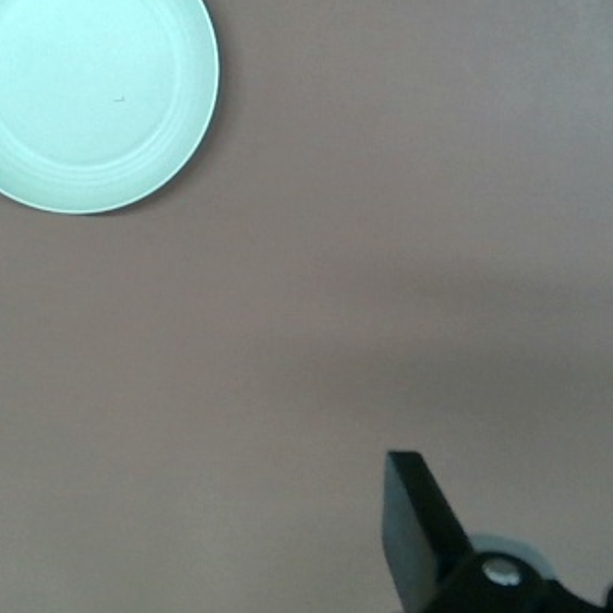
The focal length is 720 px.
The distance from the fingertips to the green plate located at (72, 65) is 17.7 inches.
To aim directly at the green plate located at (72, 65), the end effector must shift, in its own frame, up.
